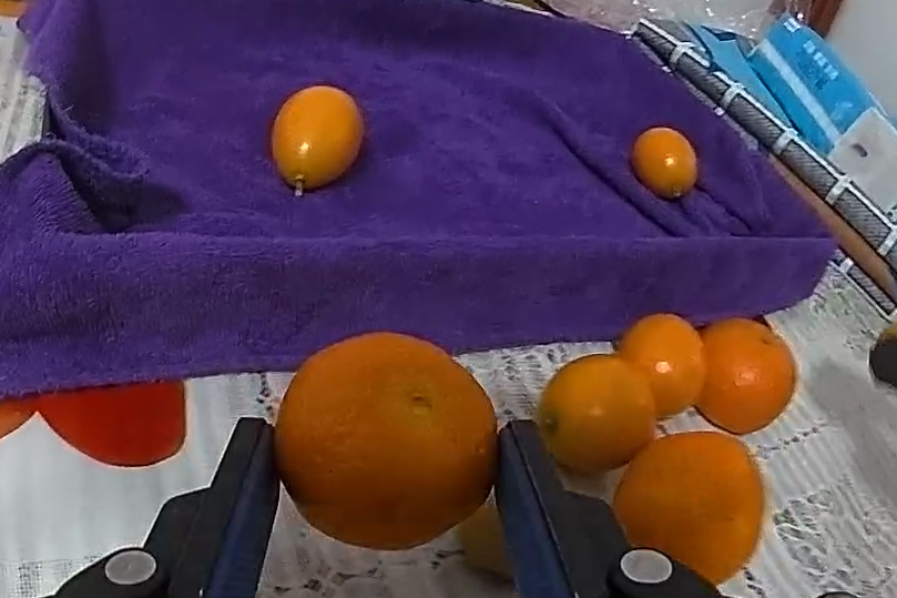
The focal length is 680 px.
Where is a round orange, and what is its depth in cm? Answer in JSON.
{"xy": [387, 427], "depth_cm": 10.7}
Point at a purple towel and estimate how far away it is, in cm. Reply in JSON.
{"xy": [141, 242], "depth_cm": 15.2}
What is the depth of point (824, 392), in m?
0.247
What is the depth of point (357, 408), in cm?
10.8
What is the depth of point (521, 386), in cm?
20.6
